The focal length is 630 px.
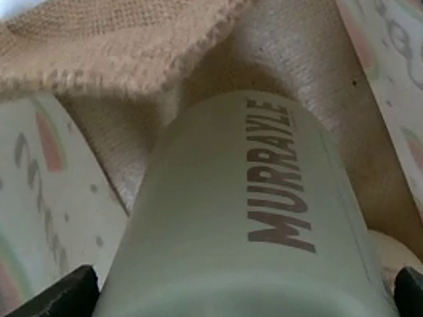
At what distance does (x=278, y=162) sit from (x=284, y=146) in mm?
15

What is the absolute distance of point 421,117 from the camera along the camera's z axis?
21.3cm

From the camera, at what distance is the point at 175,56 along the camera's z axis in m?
0.110

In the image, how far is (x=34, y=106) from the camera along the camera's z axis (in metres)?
0.212

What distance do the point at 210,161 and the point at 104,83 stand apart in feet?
0.182

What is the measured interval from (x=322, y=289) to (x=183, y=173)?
0.062 m

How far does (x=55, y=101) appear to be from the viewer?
240 mm

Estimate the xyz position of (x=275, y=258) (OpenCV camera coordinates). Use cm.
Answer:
(1.1, 1.8, 11.2)

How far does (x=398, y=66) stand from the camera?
0.202 meters

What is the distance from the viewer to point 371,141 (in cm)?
27.2

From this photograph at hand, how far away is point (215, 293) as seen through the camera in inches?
4.13

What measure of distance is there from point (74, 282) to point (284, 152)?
0.065 m

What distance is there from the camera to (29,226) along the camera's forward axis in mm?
176

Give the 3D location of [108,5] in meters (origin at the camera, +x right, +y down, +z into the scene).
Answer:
(-0.037, -0.055, 0.235)

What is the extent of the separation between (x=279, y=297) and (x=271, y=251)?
0.011 metres

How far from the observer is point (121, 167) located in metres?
0.272

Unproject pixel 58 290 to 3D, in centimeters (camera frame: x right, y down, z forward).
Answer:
(-3.0, 2.6, 12.4)

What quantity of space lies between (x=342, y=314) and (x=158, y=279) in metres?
0.033
